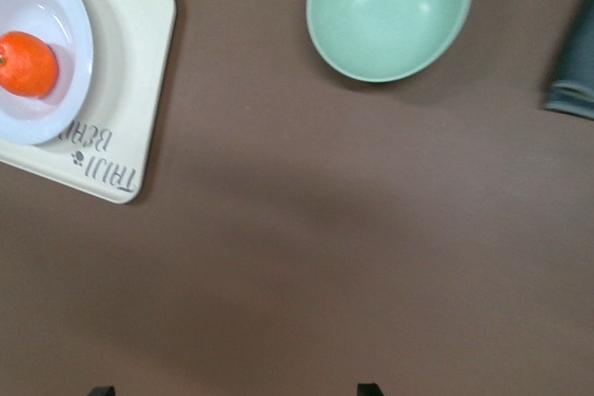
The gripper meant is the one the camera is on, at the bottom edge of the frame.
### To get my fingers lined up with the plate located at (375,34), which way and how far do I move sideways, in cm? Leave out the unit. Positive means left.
-12.1

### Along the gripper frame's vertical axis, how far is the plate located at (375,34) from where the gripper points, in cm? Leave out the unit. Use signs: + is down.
-23.4

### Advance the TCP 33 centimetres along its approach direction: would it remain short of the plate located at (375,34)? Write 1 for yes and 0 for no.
0

